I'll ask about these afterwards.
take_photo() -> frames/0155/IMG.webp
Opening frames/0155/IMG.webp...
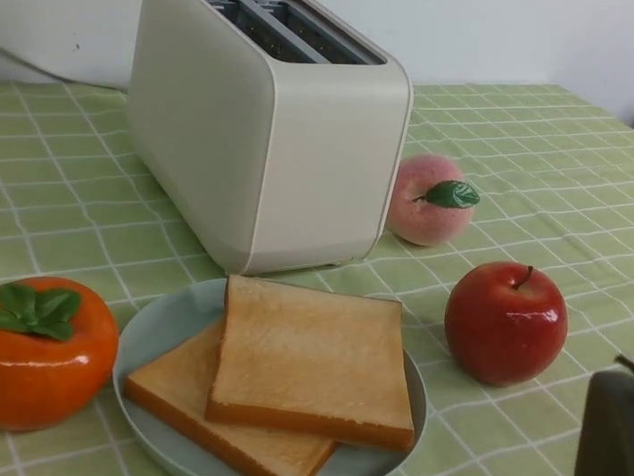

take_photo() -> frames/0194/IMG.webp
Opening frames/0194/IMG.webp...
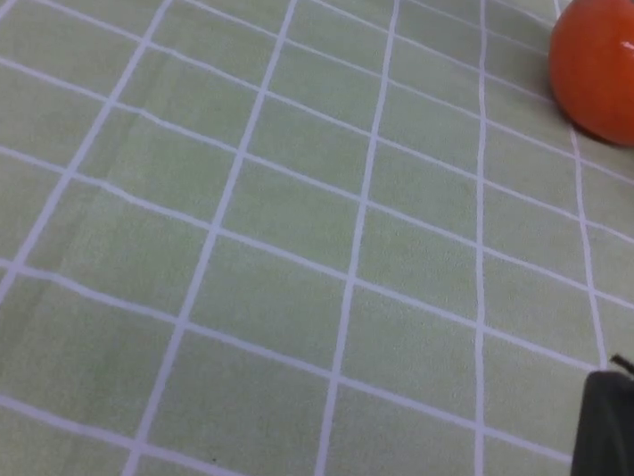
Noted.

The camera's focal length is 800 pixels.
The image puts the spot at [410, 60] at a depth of 35.7cm.
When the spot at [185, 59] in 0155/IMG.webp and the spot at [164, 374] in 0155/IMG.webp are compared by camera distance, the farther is the spot at [185, 59] in 0155/IMG.webp.
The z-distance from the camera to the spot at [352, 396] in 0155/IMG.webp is 45.2cm.
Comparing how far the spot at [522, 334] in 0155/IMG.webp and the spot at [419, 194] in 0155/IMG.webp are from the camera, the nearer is the spot at [522, 334] in 0155/IMG.webp.
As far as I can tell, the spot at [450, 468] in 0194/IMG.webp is 22.5cm from the camera.
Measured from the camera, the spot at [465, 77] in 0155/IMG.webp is 110.3cm away.
